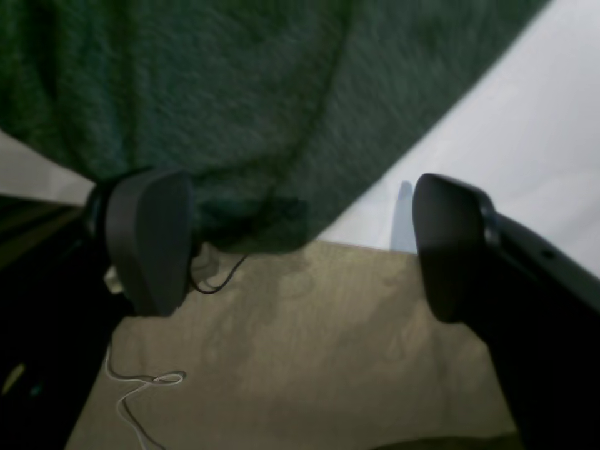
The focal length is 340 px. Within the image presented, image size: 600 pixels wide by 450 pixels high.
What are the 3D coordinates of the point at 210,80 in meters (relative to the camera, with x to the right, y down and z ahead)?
(-0.029, -0.046, 0.109)

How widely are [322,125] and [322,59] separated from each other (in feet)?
0.067

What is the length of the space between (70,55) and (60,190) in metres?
0.041

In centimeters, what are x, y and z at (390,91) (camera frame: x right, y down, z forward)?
(3.0, -4.4, 11.3)

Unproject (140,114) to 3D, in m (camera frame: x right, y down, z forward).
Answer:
(-0.051, -0.036, 0.110)

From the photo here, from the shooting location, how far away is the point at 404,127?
0.385 feet

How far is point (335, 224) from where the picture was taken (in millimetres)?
126

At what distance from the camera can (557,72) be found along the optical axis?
0.118 metres

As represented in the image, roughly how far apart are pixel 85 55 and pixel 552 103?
0.156m

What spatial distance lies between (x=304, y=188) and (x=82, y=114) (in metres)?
0.075

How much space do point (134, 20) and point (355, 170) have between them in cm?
8.2

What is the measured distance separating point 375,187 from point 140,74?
8.6 cm

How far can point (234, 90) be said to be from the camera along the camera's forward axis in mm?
111

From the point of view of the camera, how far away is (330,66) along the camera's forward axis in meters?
0.110

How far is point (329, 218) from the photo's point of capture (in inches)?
4.84

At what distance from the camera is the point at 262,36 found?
10.6 centimetres

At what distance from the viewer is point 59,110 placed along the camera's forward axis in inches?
4.25

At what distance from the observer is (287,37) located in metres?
0.107
